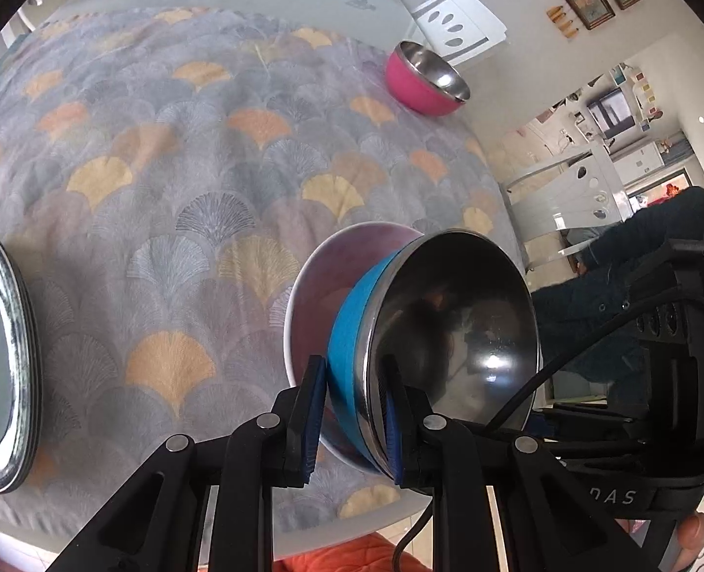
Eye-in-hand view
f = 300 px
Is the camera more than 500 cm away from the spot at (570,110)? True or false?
false
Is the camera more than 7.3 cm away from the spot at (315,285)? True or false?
true
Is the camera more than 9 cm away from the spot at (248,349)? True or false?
true
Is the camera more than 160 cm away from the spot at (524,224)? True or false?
false
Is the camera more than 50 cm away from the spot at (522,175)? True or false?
true
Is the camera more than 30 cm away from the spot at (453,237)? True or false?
false
